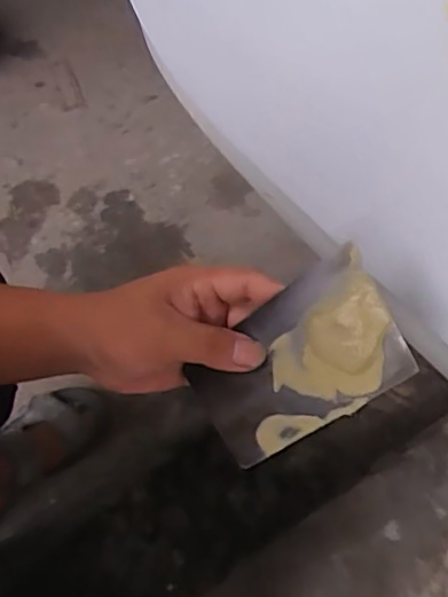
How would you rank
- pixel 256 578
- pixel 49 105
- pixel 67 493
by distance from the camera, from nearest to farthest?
pixel 256 578 < pixel 67 493 < pixel 49 105

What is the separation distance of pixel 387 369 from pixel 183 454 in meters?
0.755

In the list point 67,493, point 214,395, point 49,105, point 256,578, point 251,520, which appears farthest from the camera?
point 49,105

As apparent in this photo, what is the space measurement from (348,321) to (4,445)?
59.0cm

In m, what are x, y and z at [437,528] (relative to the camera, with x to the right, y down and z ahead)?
(0.275, 0.298, 0.843)

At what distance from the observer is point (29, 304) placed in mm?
387

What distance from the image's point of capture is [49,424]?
84.0cm

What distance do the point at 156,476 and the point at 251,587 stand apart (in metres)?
0.296

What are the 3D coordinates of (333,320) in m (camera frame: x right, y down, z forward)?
(0.057, 0.011, 0.333)

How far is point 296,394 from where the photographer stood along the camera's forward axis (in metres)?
0.359

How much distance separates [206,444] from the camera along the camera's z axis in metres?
1.045

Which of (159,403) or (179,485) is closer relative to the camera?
(159,403)

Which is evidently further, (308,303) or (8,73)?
(8,73)

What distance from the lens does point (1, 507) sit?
797 mm

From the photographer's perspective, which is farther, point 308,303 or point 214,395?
point 214,395

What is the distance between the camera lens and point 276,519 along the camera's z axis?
100.7cm

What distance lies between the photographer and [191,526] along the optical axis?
100.8 centimetres

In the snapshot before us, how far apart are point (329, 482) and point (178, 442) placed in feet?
0.815

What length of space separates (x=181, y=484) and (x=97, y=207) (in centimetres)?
47.2

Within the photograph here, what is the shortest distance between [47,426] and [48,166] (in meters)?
0.480

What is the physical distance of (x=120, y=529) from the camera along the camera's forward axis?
3.286 feet

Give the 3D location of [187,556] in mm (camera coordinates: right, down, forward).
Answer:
(-57, 395, 990)

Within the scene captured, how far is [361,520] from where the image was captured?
835 millimetres
